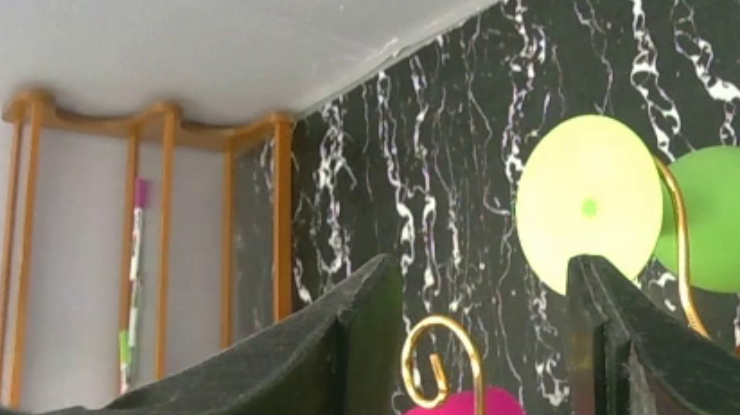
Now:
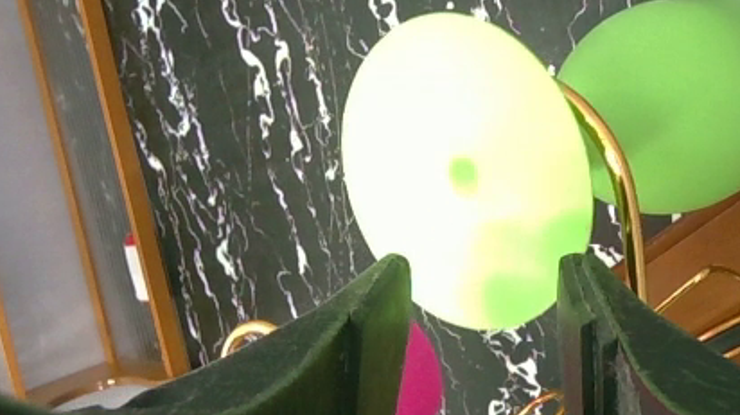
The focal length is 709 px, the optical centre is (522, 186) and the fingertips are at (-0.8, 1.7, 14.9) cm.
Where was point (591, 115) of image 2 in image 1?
[669, 177]
